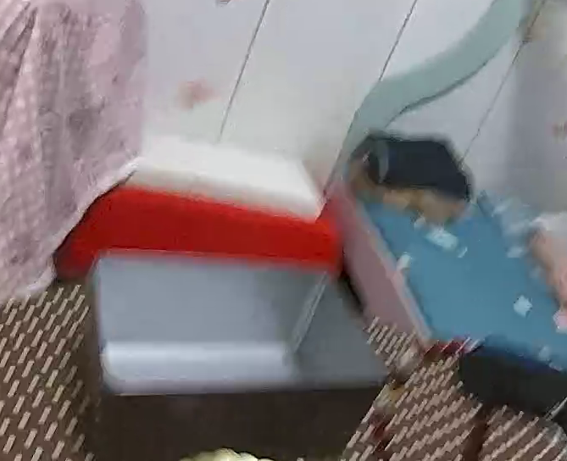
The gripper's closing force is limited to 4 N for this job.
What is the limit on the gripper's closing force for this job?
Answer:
4 N
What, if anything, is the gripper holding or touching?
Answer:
No gripper is clearly visible in the photo, and nothing is seen to be held or touched.
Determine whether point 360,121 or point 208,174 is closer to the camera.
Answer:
point 208,174
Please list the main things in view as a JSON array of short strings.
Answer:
["open container with a grey interior", "red object with a white top", "pink patterned cloth", "bed-like item with a blue surface", "dark item on the blue surface", "brown patterned floor covering", "pale wall"]
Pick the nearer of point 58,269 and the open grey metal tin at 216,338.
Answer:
the open grey metal tin at 216,338
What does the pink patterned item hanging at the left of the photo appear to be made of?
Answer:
Fabric
